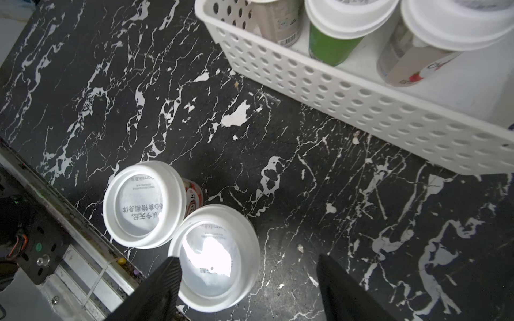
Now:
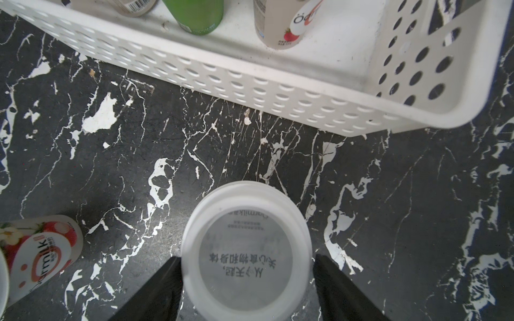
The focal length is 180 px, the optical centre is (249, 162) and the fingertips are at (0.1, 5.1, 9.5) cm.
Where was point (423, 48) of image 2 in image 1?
out of view
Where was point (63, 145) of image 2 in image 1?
[205, 131]
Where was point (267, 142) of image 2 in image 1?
[371, 163]
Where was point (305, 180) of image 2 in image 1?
[405, 205]
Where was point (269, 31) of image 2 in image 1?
[396, 72]
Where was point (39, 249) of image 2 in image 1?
[191, 199]
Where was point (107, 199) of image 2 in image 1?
[227, 178]
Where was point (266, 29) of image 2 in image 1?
[394, 69]
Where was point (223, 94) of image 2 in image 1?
[340, 112]
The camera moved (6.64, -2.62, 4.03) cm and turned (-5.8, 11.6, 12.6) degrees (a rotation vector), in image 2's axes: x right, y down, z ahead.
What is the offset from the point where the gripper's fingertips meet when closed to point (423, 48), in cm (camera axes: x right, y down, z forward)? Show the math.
Match in image 1: out of view, so can't triangulate
Estimated depth ≈ 11.6 cm
Right of the camera ≈ 11.2 cm
Down from the camera ≈ -6.9 cm
From the fingertips = (right, down, depth) - fingertips = (11.2, -6.9, 11.6) - (0.1, 5.1, 9.5) = (11.1, -12.0, 2.1) cm
Between the fingers? no
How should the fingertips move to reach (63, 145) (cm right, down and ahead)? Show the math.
Match in image 1: (205, 131)
Lens distortion: small
With the camera's turn undone = (205, 131) rotated by (5.8, -11.6, -12.6) degrees = (154, 124)
Parallax in x = 154 - 63 = 91 px
Pixels from centre = 154 - 249 = -95 px
Depth = (focal length · move right - pixels from centre · move ahead) / parallax = (180 · 6.64 - (-95) · 4.03) / 91 = (1195.2 - (-382.85)) / 91 = 1578.05 / 91 = 17.3 cm
Right of the camera = (x - centre x) · depth / focal length = (63 - 249) · 17.3 / 180 = -17.9 cm
Down from the camera = (y - centre y) · depth / focal length = (145 - 162) · 17.3 / 180 = -1.6 cm
From the fingertips = (right, down, depth) - fingertips = (-17.9, -1.6, 17.3) - (0.1, 5.1, 9.5) = (-18.0, -6.7, 7.8) cm
Between the fingers? no
